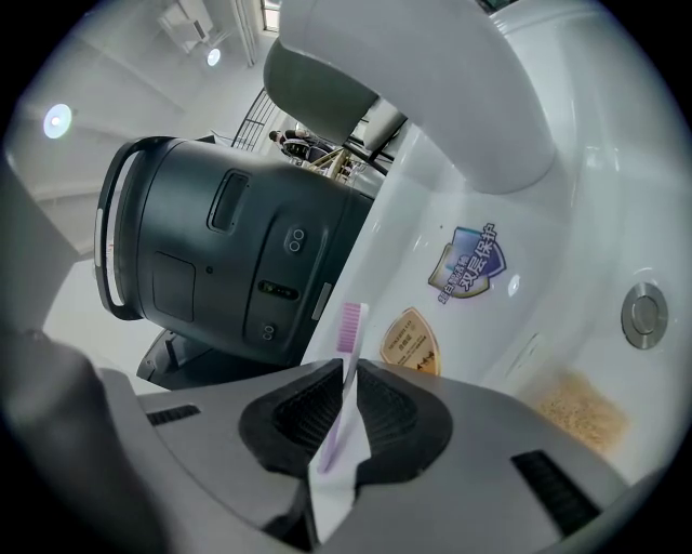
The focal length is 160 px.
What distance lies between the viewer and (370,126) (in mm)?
482

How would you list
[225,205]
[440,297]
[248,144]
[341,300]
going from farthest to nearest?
[248,144] > [225,205] > [341,300] > [440,297]

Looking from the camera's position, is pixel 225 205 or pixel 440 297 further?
pixel 225 205

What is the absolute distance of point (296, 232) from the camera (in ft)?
1.044

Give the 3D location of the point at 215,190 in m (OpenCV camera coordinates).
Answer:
(-0.261, -0.169, 0.249)

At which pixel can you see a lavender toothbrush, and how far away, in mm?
(349, 331), 98 mm

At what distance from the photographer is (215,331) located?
0.327 m

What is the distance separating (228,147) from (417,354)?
499 mm

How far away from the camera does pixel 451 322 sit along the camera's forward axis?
7.2 cm

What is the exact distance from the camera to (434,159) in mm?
87

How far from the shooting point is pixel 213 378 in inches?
17.43

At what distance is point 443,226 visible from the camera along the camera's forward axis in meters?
0.086

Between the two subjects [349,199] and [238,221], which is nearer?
[238,221]

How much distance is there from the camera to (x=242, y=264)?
0.300 m

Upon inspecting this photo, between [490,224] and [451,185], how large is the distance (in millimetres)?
36

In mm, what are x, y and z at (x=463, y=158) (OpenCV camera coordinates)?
(57, -59, 61)

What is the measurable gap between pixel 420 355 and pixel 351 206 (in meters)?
0.341

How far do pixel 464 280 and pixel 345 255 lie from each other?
0.301m

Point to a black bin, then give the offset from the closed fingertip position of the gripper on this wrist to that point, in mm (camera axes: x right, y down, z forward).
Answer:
[217,249], offset (-254, -107, 169)
